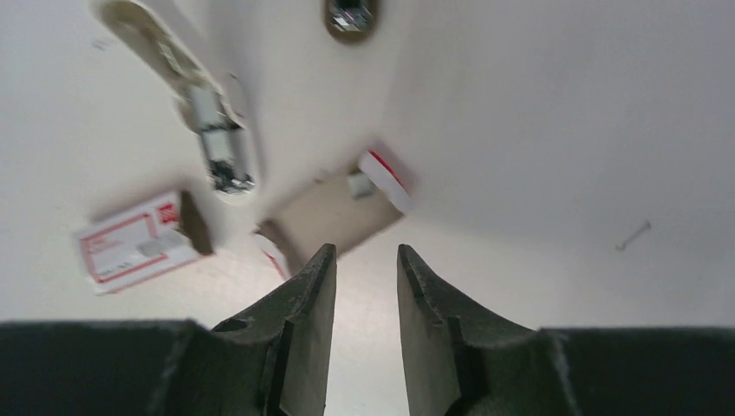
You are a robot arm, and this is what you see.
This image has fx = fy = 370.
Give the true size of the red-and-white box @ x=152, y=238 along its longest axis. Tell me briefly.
About 7 centimeters.
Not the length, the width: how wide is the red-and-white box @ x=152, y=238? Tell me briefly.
4 centimeters wide.
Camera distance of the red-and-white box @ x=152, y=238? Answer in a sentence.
It's 19 centimeters away.
